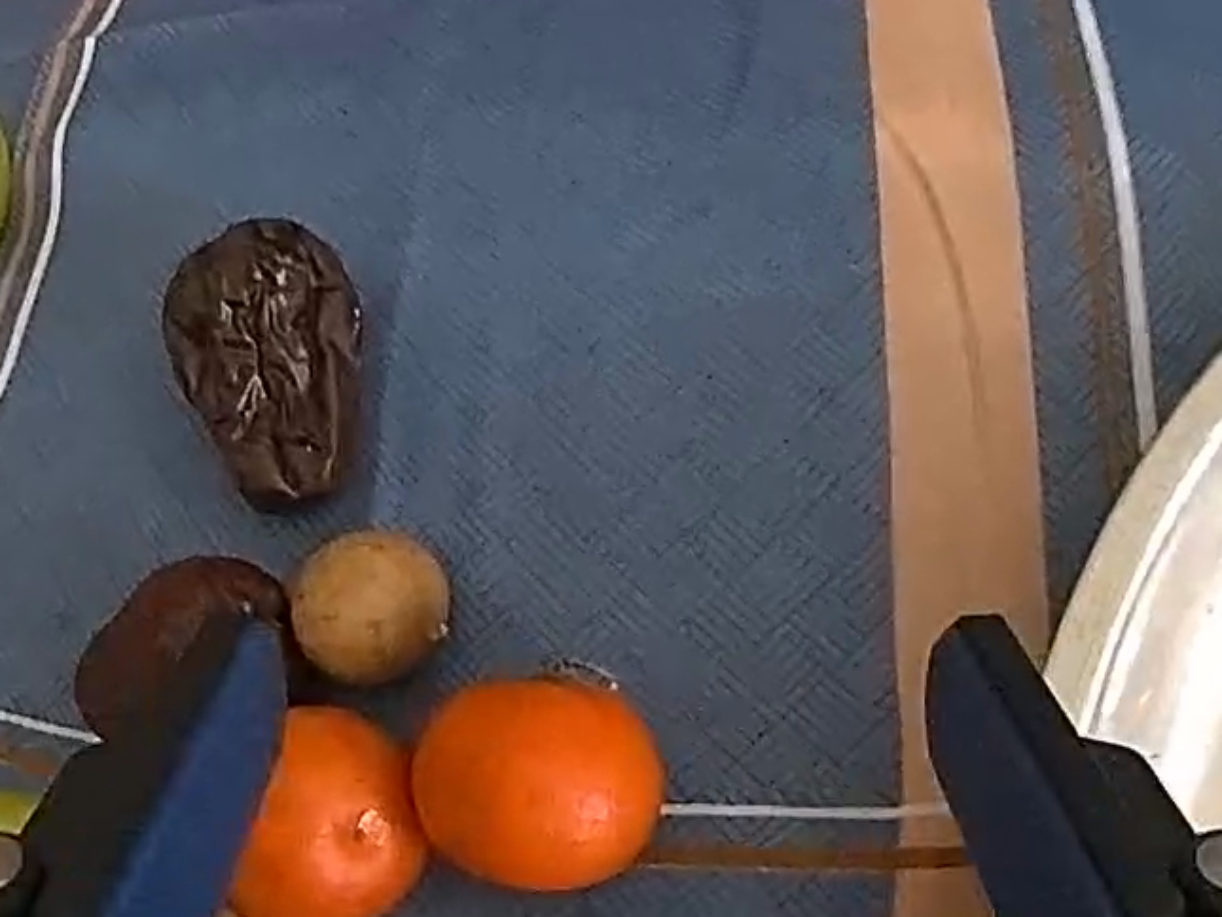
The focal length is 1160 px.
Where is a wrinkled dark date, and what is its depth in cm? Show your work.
Pixel: (258, 317)
Endpoints: (193, 405), (360, 321)
Size in pixels = √((360 − 193)² + (405 − 321)²) = 187 px
Actual size ≈ 3.5 cm
Distance from the camera = focal length × actual size ÷ size in pixels = 1160 × 3.5 ÷ 187 = 21.7 cm
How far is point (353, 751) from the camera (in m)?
0.162
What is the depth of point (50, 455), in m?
0.228
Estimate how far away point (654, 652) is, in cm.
18.4
